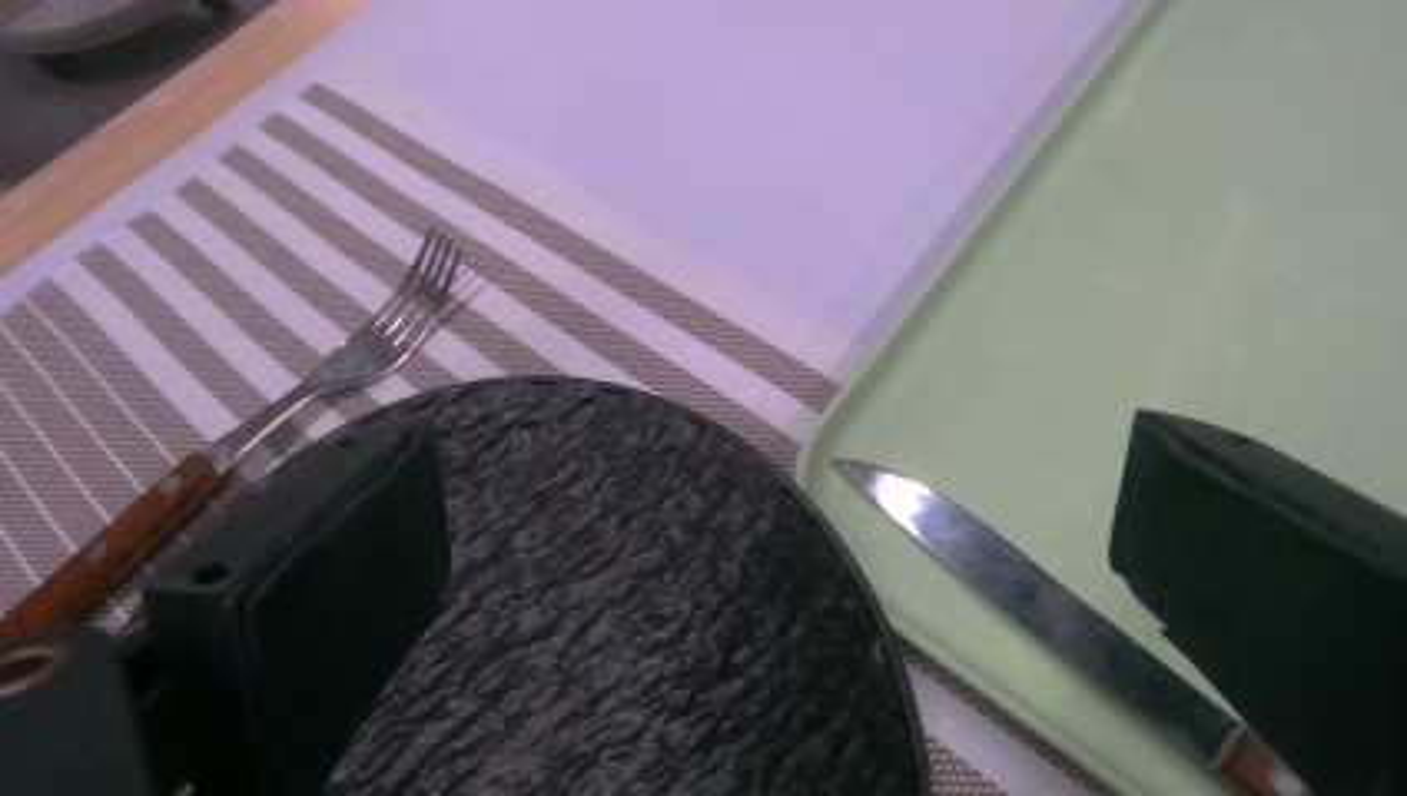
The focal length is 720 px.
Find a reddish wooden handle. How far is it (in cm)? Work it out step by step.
Pixel: (64, 598)
Edges: (93, 537), (127, 577)
Size in pixels = √((127 − 93)² + (577 − 537)²) = 52 px
Actual size ≈ 1.5 cm
Distance = focal length × actual size ÷ size in pixels = 720 × 1.5 ÷ 52 = 20.8 cm
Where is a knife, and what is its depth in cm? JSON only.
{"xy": [960, 538], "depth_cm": 18.7}
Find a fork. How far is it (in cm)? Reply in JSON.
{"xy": [379, 346], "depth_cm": 25.1}
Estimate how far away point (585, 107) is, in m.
0.297
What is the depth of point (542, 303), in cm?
25.0
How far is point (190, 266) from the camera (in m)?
0.285
